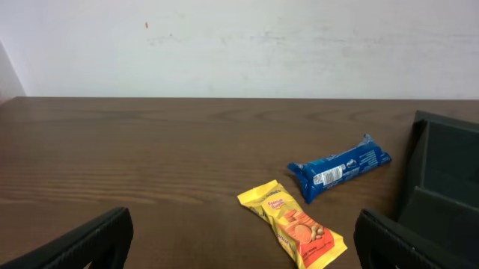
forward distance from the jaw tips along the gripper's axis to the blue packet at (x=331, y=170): 19.4 centimetres.
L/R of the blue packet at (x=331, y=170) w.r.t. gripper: Right.
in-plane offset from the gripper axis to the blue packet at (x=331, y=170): Right 11.9 centimetres / down 10.9 centimetres.
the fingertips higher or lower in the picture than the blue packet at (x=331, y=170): Lower.
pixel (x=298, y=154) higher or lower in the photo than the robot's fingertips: Higher.
